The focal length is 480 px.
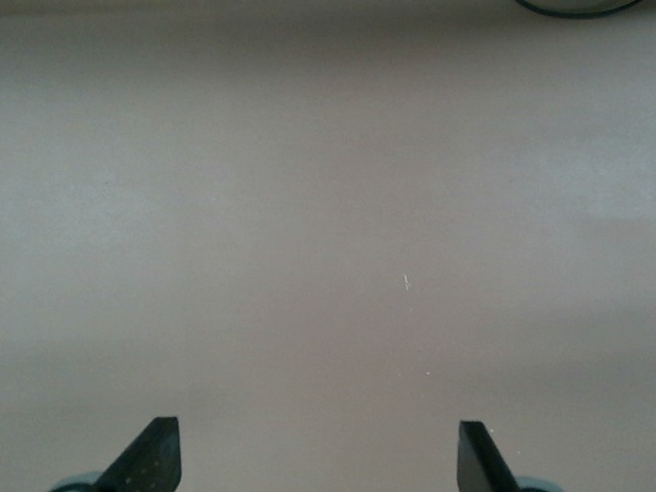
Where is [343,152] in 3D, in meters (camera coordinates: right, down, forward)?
(0.018, -0.107, 0.546)

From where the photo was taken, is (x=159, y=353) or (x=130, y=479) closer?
(x=130, y=479)

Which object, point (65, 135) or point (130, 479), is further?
point (65, 135)

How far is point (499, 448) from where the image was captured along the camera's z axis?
53.9 cm

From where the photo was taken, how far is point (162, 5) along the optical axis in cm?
55.5

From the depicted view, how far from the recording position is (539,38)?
0.539 meters

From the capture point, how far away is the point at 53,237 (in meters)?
0.560

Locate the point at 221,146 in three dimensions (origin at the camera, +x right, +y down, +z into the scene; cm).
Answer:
(-12.0, -11.3, 55.2)

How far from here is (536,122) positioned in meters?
0.538

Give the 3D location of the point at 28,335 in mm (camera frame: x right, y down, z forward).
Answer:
(-345, 104, 562)

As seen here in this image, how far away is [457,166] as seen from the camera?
541mm

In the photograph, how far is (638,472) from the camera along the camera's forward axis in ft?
1.744

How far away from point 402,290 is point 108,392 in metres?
0.360

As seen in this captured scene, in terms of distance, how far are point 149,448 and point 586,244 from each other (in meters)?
0.538

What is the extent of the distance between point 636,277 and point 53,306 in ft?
2.227

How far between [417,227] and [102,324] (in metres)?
0.379

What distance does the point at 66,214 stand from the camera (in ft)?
1.836

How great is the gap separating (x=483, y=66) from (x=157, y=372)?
0.515 m

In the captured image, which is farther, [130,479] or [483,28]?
[483,28]

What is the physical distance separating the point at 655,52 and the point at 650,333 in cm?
32.9

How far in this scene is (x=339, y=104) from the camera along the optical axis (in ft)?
1.794
